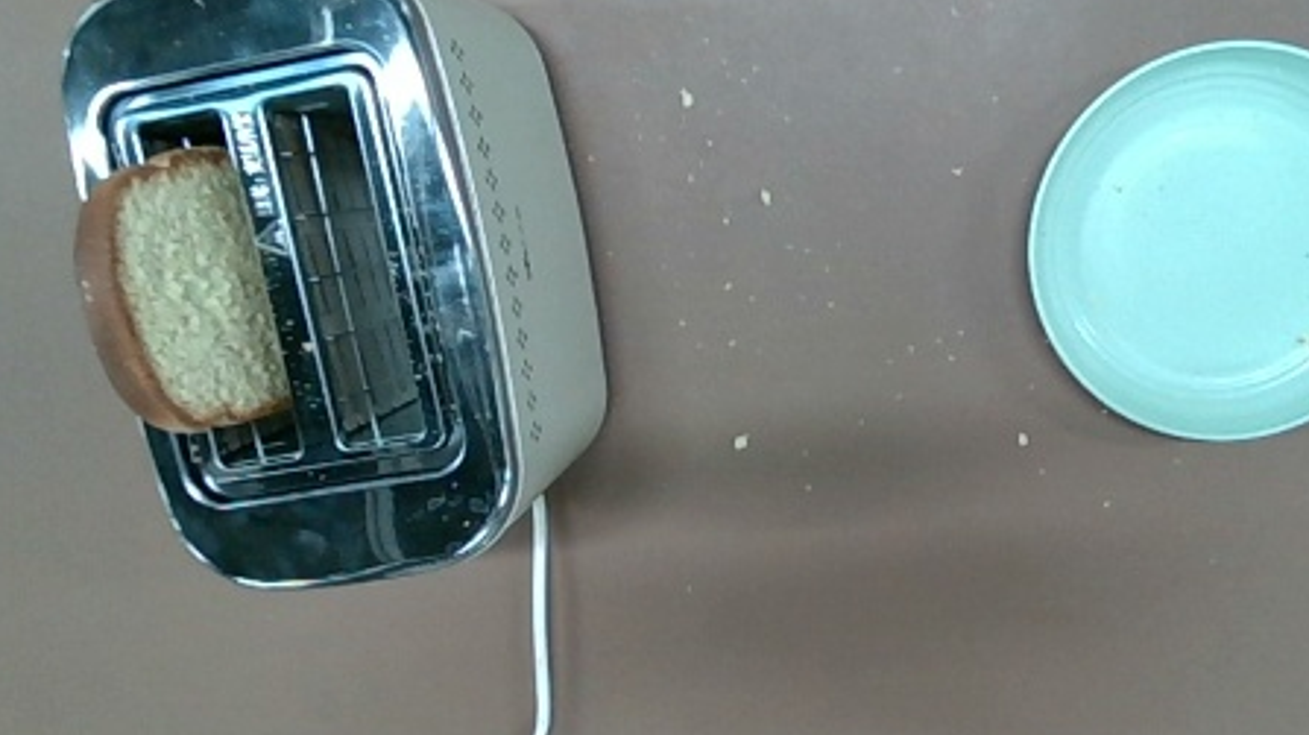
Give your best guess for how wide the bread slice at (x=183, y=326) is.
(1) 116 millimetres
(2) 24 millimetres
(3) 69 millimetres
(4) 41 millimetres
3

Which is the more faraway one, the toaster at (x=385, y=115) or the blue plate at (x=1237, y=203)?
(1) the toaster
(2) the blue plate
2

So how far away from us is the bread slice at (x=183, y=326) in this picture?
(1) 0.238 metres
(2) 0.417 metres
2

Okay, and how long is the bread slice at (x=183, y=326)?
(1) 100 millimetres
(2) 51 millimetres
1

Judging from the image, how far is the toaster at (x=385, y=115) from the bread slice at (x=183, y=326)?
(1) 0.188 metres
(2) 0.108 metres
2

